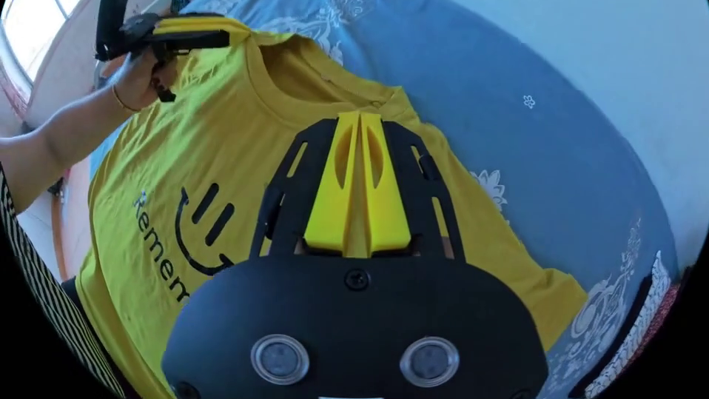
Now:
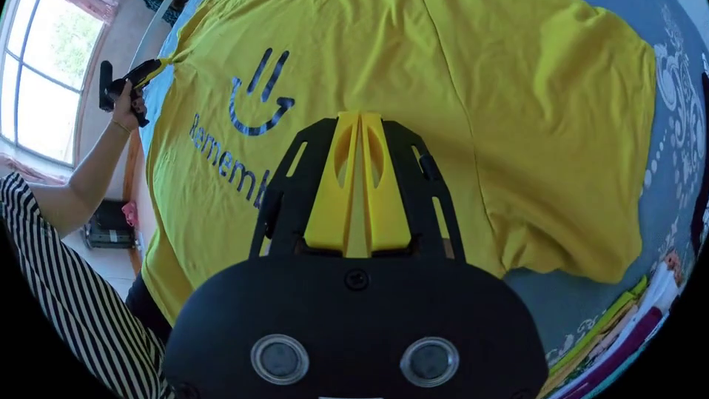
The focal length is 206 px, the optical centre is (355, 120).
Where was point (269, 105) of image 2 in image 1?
[212, 255]
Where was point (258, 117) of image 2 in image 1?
[201, 258]
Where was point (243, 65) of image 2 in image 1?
[191, 183]
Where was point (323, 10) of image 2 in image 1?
hidden
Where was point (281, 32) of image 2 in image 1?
[240, 175]
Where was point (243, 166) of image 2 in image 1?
[183, 286]
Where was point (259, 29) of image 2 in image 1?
[220, 148]
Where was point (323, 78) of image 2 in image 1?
hidden
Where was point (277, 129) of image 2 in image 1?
hidden
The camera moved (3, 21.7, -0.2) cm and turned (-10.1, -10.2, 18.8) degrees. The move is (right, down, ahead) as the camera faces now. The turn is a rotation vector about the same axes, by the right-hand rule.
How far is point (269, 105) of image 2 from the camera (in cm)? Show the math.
Match in image 1: (212, 255)
Lens distortion: too large to triangulate
Estimated depth ≈ 28.1 cm
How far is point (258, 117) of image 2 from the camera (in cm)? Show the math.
Match in image 1: (201, 258)
Lens distortion: too large to triangulate
Estimated depth ≈ 28.4 cm
